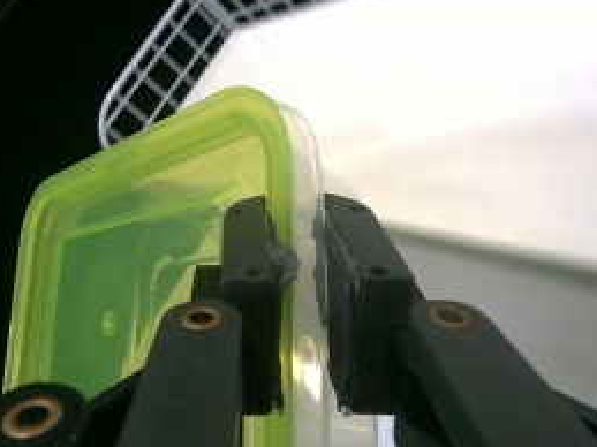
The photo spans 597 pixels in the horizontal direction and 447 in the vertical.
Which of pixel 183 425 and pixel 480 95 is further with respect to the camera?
pixel 480 95

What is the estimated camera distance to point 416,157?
0.194 m

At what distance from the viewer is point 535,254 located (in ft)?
0.474

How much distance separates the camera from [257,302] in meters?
0.081

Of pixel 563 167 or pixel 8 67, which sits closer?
pixel 563 167

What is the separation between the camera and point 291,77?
30.0cm

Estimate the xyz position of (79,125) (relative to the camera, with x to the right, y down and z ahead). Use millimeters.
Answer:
(-518, -232, 1132)

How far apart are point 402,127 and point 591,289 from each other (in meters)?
0.096

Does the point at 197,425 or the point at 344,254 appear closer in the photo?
the point at 197,425

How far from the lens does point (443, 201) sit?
0.173 meters

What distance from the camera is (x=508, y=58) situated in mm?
191

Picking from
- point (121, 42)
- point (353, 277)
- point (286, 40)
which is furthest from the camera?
point (121, 42)

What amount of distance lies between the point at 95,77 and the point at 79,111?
0.091m

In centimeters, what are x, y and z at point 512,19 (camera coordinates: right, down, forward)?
(8.3, -8.0, 20.1)

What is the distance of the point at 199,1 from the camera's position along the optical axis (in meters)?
0.392

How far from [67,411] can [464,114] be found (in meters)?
0.172

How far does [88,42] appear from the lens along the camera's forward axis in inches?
43.44

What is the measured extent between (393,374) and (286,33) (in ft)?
0.985

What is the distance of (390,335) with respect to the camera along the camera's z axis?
0.269 ft

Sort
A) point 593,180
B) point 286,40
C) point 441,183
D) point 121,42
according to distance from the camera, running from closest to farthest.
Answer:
1. point 593,180
2. point 441,183
3. point 286,40
4. point 121,42

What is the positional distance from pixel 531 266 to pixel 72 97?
3.829 feet

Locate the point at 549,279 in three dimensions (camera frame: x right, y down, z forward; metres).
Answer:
(0.070, 0.016, 0.147)

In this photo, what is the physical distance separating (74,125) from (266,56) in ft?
3.073
